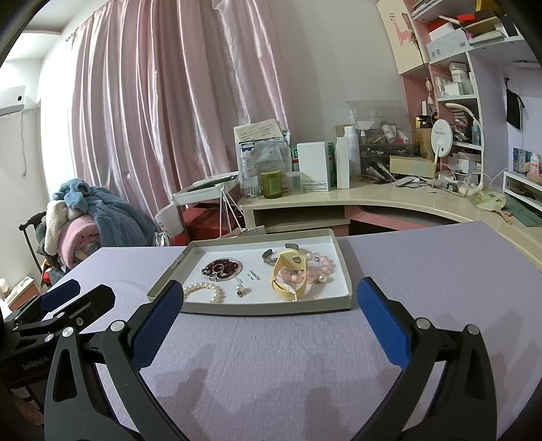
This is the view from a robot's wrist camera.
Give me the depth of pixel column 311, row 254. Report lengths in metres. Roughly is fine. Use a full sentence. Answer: Pixel column 311, row 254 sits 0.35 metres from the camera.
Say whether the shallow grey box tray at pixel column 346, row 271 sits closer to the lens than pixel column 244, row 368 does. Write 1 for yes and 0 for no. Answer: 0
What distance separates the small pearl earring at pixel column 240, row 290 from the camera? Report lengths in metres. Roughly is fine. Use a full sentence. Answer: Relative to the camera, the small pearl earring at pixel column 240, row 290 sits at a depth of 0.30 metres.
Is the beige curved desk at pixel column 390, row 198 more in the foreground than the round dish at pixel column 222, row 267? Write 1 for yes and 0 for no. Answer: 0
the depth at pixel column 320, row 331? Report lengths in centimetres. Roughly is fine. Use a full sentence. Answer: The camera sees pixel column 320, row 331 at a depth of 21 centimetres.
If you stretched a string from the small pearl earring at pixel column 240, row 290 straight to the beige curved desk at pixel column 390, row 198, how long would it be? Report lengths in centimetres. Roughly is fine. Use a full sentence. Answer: A straight line from the small pearl earring at pixel column 240, row 290 to the beige curved desk at pixel column 390, row 198 would be 57 centimetres long.
